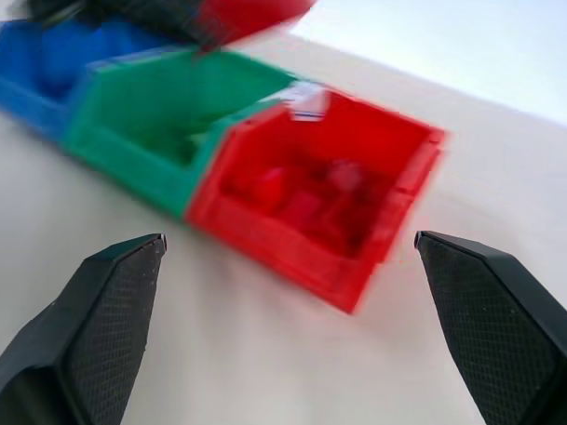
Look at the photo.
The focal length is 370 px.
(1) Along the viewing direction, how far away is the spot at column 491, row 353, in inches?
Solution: In camera coordinates, the spot at column 491, row 353 has a depth of 2.8 in.
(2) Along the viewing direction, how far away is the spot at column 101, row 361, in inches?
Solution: In camera coordinates, the spot at column 101, row 361 has a depth of 2.5 in.
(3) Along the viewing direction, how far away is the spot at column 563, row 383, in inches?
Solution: In camera coordinates, the spot at column 563, row 383 has a depth of 2.2 in.
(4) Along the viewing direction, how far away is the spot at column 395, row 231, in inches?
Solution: In camera coordinates, the spot at column 395, row 231 has a depth of 7.7 in.
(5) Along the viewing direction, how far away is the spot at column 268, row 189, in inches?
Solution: In camera coordinates, the spot at column 268, row 189 has a depth of 9.7 in.
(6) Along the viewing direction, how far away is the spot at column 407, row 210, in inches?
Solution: In camera coordinates, the spot at column 407, row 210 has a depth of 8.1 in.
